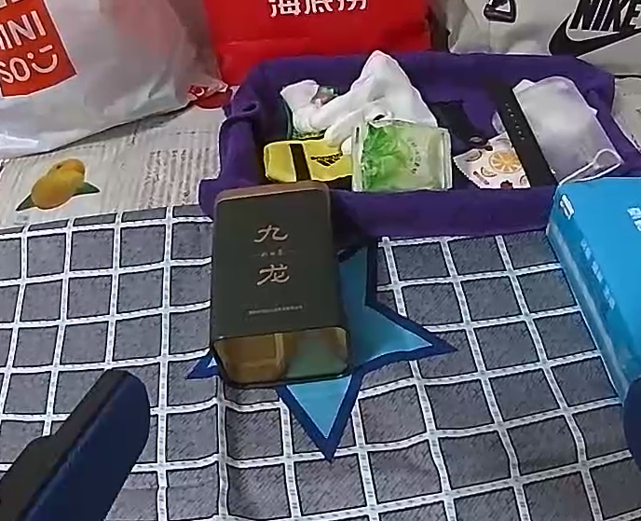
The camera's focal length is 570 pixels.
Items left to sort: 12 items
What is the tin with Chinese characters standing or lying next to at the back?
It is next to a fabric-covered tray filled with small items.

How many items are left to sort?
There are 12 items left to sort.

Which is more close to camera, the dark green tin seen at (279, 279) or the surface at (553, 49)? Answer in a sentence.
It's the dark green tin seen at (279, 279).

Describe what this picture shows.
A dark tin with Chinese characters sits on a checked cloth with a star on it, in front of a tray of small items and several bags.

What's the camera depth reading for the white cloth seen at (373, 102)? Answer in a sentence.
It's 46.6 cm away.

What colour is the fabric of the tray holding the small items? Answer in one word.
Purple

